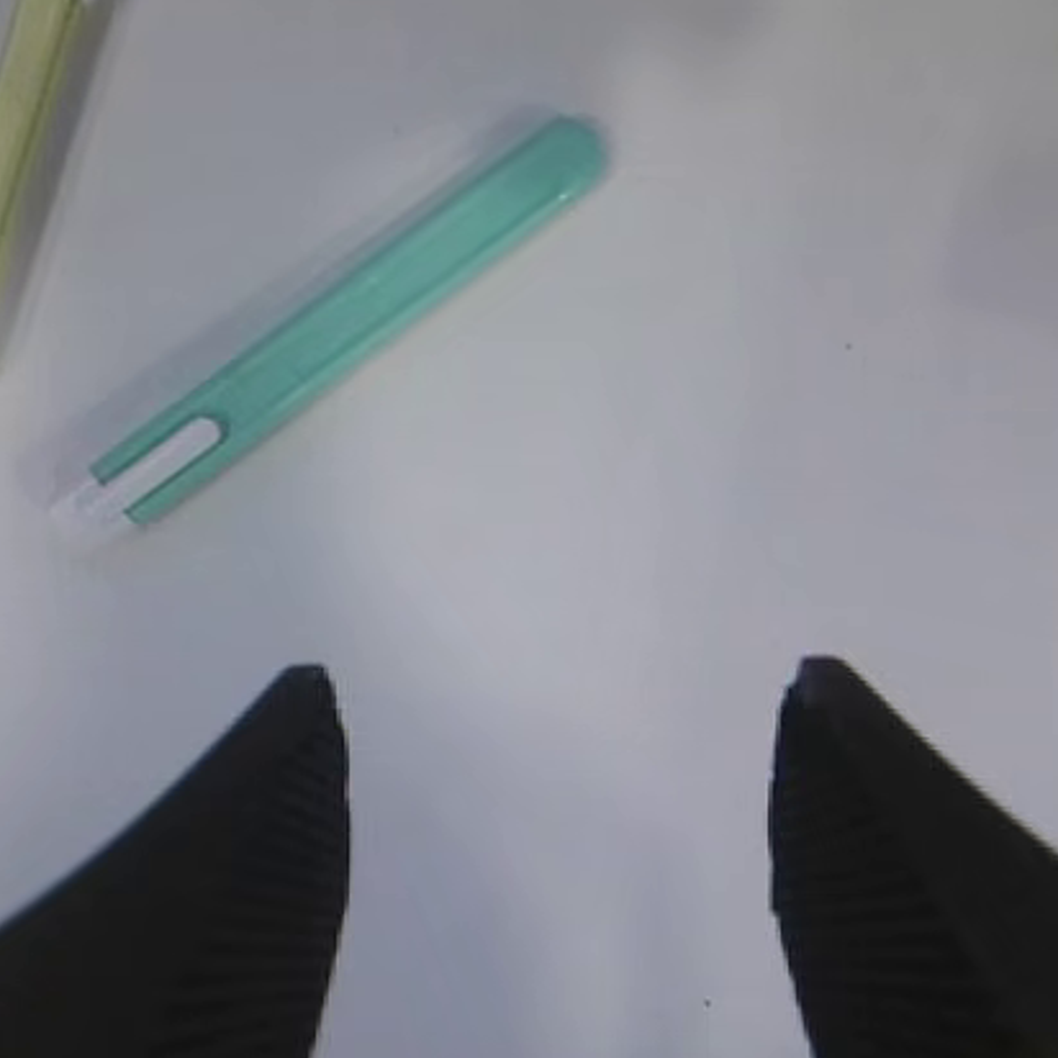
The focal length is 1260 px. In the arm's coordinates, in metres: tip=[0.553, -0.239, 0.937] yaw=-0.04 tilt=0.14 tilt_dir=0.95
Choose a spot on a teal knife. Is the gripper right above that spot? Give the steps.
Teal knife: at (342, 324)
Going straight down, the gripper lands at: (483, 346)
Gap right in the picture ≈ -0.027 m
Gap up in the picture ≈ 0.007 m
Picture right, in the arm's axes = (cos(yaw), sin(yaw)) = (cos(-0.04), sin(-0.04)) = (0.999, -0.040)
Picture up, in the arm's axes = (-sin(yaw), cos(yaw)) = (0.040, 0.999)
Move = gap right * picture right + gap up * picture up = -0.027 * (0.999, -0.040) + 0.007 * (0.040, 0.999) = (-0.027, 0.008) m
Goal = tip + move = (0.553, -0.239) + (-0.027, 0.008) = (0.526, -0.231) m
Distance to move = sqrt((-0.027)^2 + 0.008^2) = 0.028 m
Lined up (within 0.02 m)? 0.028 >= 0.02, so no
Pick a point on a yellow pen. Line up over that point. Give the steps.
Yellow pen: at (6, 134)
Going straight down, the gripper lands at: (483, 346)
Gap right in the picture ≈ -0.086 m
Gap up in the picture ≈ 0.043 m
Picture right, in the arm's axes = (cos(yaw), sin(yaw)) = (cos(-0.04), sin(-0.04)) = (0.999, -0.040)
Picture up, in the arm's axes = (-sin(yaw), cos(yaw)) = (0.040, 0.999)
Move = gap right * picture right + gap up * picture up = -0.086 * (0.999, -0.040) + 0.043 * (0.040, 0.999) = (-0.084, 0.046) m
Goal = tip + move = (0.553, -0.239) + (-0.084, 0.046) = (0.469, -0.193) m
Distance to move = sqrt((-0.084)^2 + 0.046^2) = 0.096 m
Lined up already (within 0.02 m)? 0.096 >= 0.02, so no
